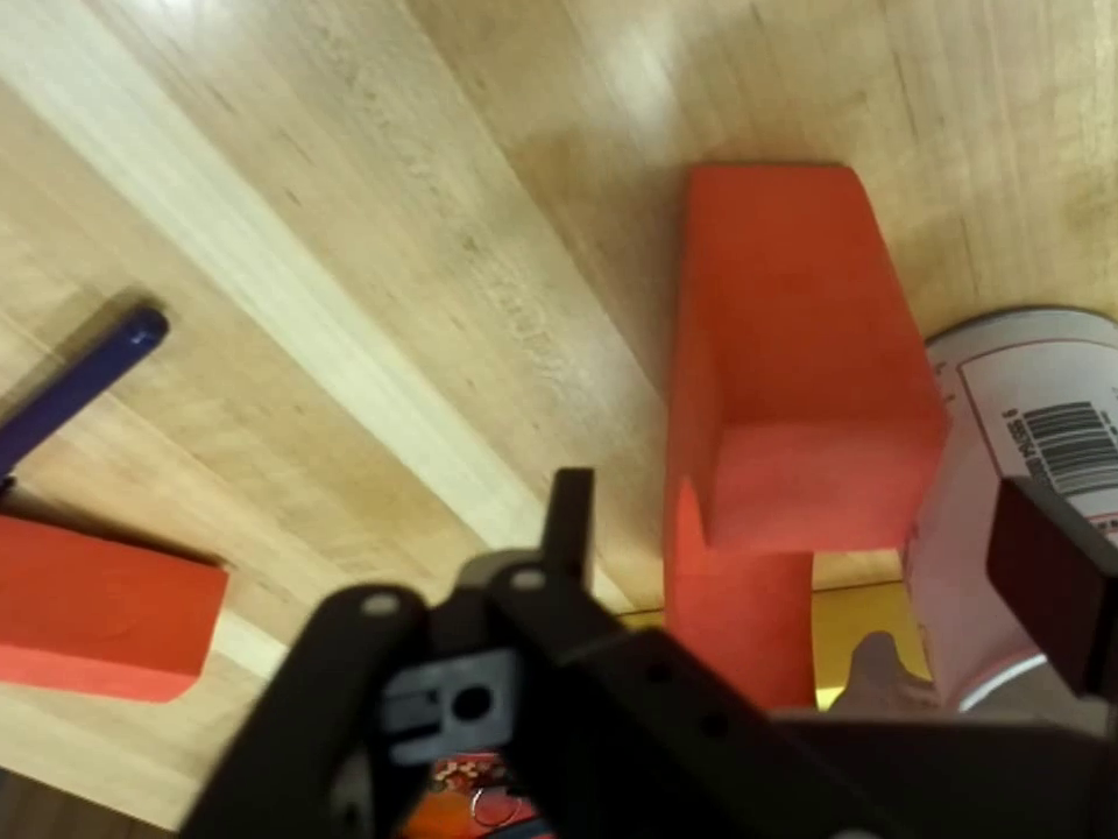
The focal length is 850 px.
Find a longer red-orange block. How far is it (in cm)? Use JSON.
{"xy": [44, 607], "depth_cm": 23.8}
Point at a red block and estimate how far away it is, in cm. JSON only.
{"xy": [806, 406], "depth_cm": 12.9}
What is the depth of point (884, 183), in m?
0.183
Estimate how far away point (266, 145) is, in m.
0.175
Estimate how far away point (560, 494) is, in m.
0.146
